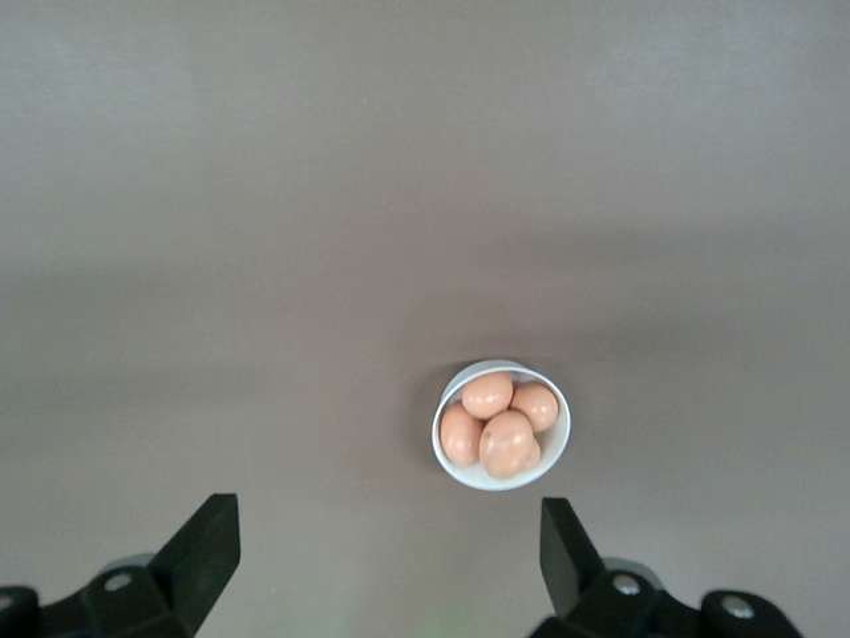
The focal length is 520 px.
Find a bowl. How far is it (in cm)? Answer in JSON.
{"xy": [553, 439], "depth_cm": 45.3}
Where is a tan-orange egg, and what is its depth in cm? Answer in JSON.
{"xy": [461, 431], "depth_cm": 43.4}
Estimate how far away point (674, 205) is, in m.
0.429
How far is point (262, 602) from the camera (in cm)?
52.9
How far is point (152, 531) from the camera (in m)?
0.492
